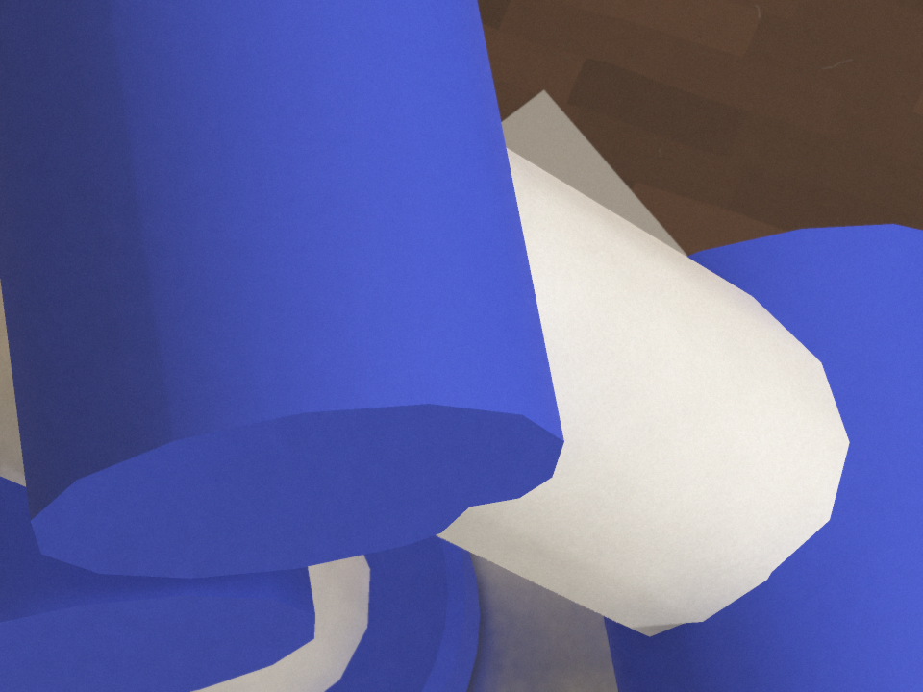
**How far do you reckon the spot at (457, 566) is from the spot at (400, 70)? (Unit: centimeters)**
Approx. 27.4 cm

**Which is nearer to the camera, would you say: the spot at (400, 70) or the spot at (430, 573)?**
The spot at (400, 70)

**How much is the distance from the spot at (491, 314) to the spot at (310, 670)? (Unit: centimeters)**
Approx. 24.9 cm

